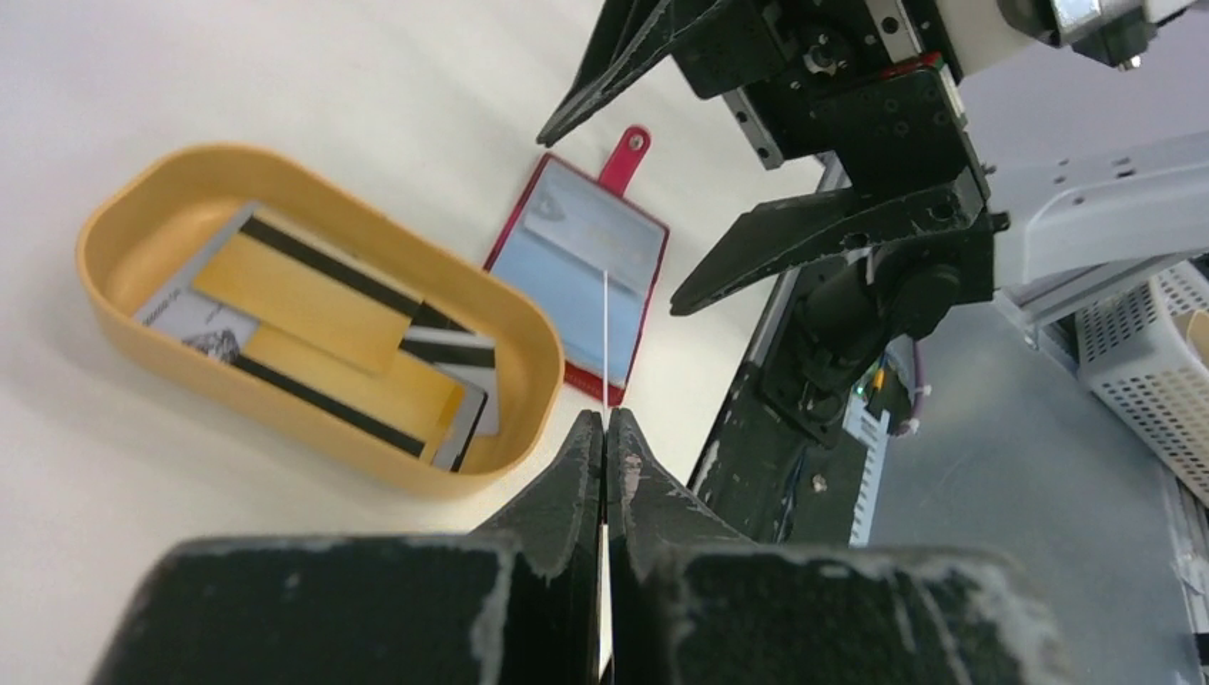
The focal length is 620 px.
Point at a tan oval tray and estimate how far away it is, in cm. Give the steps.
Location: (170, 210)
Edges: (267, 424), (370, 208)
Size in the image = √((370 - 267)² + (424 - 208)²) = 239 px
Actual size ≈ 10.6 cm
Depth = focal length × actual size / size in the image = 620 × 10.6 / 239 = 27.5 cm
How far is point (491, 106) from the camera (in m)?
0.419
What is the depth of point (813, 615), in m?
0.031
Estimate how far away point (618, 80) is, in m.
0.212
